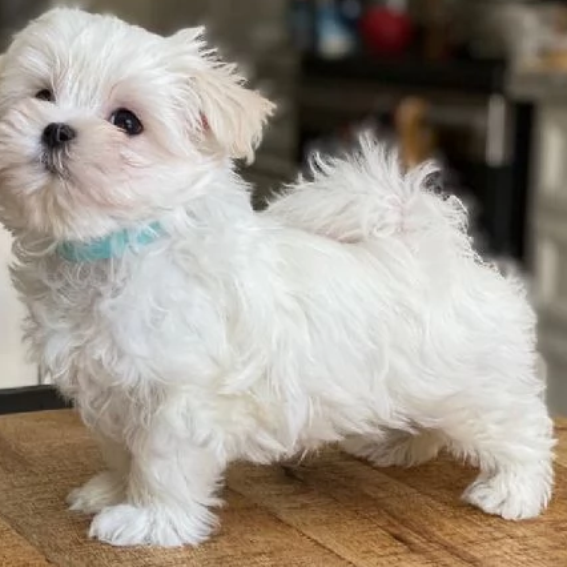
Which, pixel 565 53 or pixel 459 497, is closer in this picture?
pixel 459 497

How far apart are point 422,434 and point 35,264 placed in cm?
38

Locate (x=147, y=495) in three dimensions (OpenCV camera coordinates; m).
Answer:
(-0.10, 0.16, 1.08)

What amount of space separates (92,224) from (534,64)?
88.1 inches

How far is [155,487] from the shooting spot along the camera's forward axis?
42.3 inches

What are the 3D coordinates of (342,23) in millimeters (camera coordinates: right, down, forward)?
(155, -681, 3802)

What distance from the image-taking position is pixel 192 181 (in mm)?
1031

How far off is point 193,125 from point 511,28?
234 cm

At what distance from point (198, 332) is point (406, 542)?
221mm

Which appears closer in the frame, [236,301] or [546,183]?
[236,301]

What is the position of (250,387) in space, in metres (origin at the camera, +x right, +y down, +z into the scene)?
(-0.02, 0.08, 1.06)

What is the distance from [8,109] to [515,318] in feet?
1.41

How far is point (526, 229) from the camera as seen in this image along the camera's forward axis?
10.2 ft

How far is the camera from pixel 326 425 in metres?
1.10

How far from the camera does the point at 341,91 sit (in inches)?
139

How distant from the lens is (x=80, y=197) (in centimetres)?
98

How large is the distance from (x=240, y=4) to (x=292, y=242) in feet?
11.5

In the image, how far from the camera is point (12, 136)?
1.00 meters

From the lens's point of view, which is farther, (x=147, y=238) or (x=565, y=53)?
(x=565, y=53)

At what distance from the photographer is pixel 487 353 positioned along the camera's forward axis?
44.8 inches

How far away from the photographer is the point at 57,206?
0.99 m
